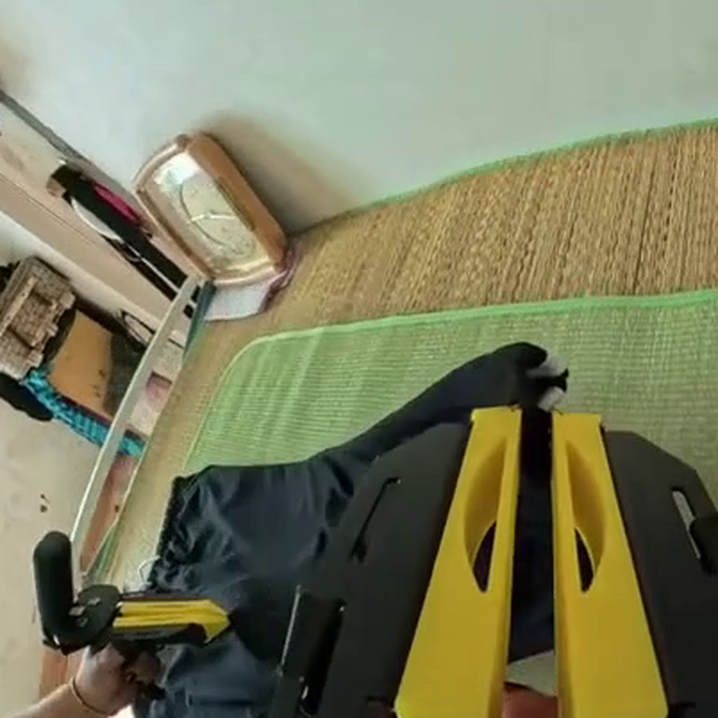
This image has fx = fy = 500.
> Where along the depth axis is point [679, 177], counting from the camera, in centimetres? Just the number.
51
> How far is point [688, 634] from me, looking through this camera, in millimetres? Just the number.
53
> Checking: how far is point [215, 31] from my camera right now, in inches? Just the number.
30
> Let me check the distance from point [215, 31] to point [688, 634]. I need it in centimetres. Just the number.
98
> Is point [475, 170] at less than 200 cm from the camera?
yes
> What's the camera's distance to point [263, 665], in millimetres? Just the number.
583
